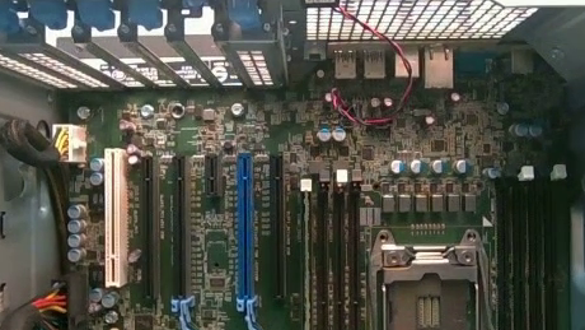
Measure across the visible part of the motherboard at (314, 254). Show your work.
Physical size ≈ 31.9 cm
Edge pixels: (69, 257), (566, 251)
Size in pixels = sqrt((566 - 69)^2 + (257 - 251)^2) = 497 px
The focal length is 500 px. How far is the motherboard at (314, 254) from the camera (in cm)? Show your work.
Distance = focal length * physical size / size in pixels = 500 * 31.9 / 497 = 32.1 cm
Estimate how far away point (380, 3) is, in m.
0.230
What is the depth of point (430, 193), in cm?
32.2
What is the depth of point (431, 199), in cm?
31.8
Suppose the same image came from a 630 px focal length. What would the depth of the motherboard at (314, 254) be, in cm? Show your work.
Distance = focal length * physical size / size in pixels = 630 * 31.9 / 497 = 40.4 cm
